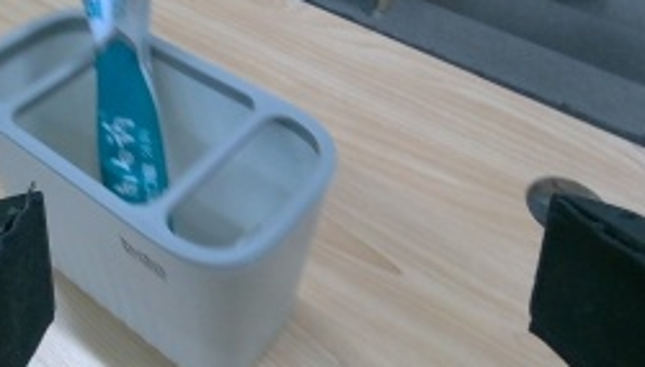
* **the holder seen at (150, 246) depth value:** 17.5 cm
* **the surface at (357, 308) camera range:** 29.4 cm
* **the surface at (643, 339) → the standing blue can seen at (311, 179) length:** Standing blue can not found
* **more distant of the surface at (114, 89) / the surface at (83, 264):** The surface at (83, 264)
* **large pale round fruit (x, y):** No large pale round fruit in view
